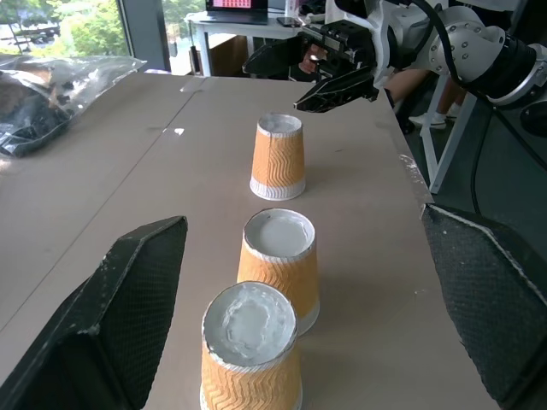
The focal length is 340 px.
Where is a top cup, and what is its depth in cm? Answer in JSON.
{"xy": [278, 179], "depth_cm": 39.0}
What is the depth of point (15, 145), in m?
0.448
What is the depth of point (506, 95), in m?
0.329
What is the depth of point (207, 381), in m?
0.189
